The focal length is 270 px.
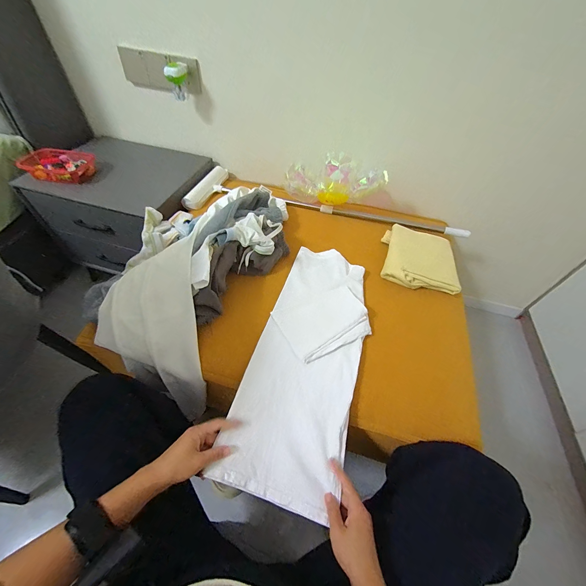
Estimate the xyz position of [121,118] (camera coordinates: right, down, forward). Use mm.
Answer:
(-642, -654, 1006)

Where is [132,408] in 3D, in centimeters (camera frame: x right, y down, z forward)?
(-28.9, 20.8, 48.3)

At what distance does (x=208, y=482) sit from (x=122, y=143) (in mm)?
1234

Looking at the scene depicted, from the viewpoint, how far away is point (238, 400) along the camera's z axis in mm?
496

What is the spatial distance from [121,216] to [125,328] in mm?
608

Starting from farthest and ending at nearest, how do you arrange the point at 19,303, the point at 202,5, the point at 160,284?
1. the point at 202,5
2. the point at 19,303
3. the point at 160,284

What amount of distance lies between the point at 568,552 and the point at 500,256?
87.9 cm

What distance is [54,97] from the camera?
86.8 cm

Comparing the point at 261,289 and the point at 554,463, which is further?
the point at 554,463

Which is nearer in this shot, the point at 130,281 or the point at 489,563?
the point at 489,563

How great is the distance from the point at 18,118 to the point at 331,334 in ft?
3.710

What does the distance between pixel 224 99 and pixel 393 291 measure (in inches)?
42.07

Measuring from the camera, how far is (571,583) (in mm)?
701

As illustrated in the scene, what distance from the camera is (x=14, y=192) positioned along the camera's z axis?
819 mm

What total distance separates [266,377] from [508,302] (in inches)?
41.62

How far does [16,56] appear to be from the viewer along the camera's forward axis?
76.1cm

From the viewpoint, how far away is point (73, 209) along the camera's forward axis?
0.865 metres

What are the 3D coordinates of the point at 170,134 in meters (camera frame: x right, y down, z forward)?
(-0.509, -0.656, 1.113)

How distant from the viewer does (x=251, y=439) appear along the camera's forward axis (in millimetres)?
469

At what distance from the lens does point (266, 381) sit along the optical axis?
0.524 metres

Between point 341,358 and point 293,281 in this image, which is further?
point 293,281

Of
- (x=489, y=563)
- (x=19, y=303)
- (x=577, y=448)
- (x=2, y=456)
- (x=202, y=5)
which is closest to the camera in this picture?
(x=489, y=563)

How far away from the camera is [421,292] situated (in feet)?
2.234
